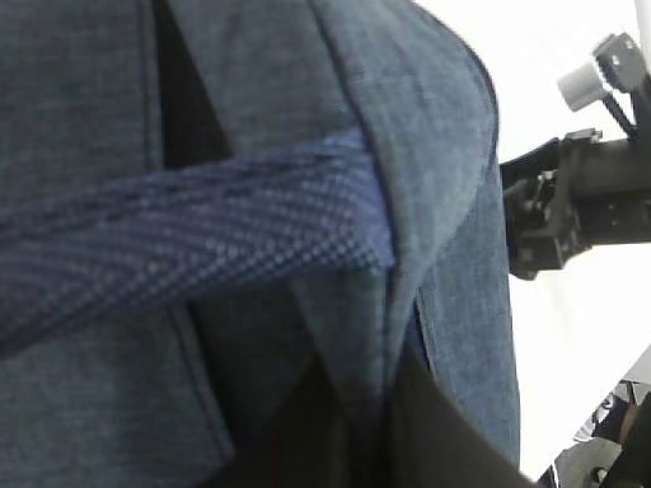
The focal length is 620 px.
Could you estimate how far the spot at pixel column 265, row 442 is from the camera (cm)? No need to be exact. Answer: 8
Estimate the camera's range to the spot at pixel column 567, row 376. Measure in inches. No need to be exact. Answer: 22
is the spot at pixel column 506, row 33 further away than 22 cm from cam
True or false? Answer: True.
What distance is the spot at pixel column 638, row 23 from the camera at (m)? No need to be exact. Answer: 0.71
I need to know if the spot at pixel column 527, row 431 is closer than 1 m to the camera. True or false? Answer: True.
